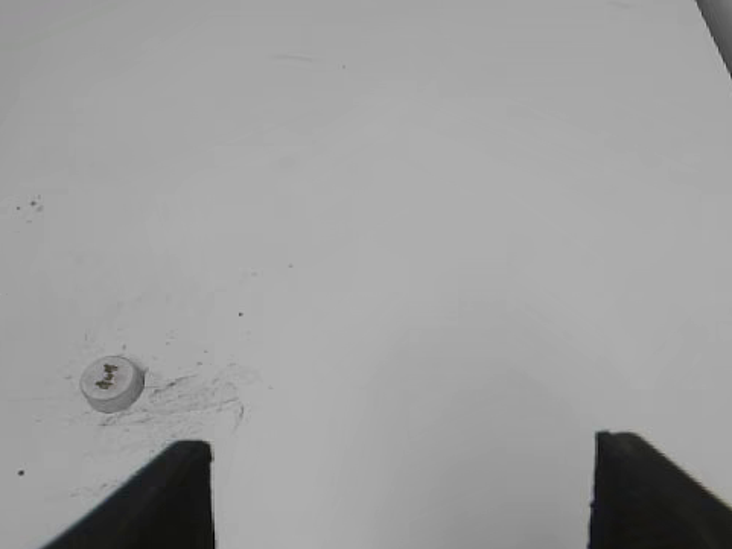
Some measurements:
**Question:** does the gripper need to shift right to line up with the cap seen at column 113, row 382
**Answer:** no

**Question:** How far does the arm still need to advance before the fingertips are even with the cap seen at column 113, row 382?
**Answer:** About 0.254 m along the axis.

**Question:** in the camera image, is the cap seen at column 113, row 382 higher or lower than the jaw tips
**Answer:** In the camera image, the cap seen at column 113, row 382 appears higher than the jaw tips.

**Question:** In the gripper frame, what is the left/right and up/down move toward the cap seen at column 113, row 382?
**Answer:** It's 0.150 m to the left and 0.112 m down.

